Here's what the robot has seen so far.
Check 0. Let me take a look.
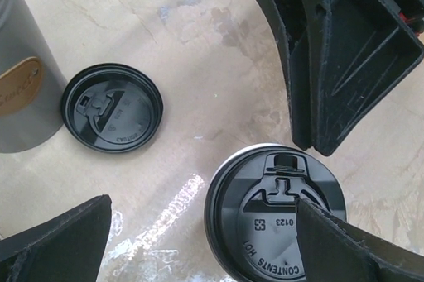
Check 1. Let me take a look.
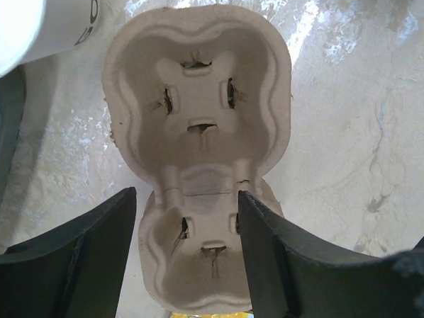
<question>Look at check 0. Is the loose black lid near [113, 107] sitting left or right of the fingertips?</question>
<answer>Left</answer>
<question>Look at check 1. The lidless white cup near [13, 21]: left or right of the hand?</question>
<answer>Left</answer>
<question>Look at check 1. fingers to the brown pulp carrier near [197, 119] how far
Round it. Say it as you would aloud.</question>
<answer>Seven centimetres</answer>
